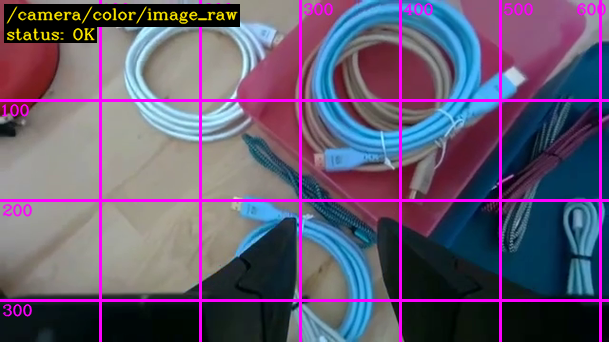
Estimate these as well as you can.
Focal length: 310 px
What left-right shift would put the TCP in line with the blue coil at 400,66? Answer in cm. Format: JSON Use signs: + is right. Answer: {"right_cm": 8.6}
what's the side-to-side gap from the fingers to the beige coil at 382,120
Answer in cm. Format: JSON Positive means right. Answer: {"right_cm": 6.2}
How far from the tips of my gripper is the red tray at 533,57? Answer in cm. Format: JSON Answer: {"value_cm": 32.6}
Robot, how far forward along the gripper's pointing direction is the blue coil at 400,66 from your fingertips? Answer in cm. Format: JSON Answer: {"value_cm": 24.3}
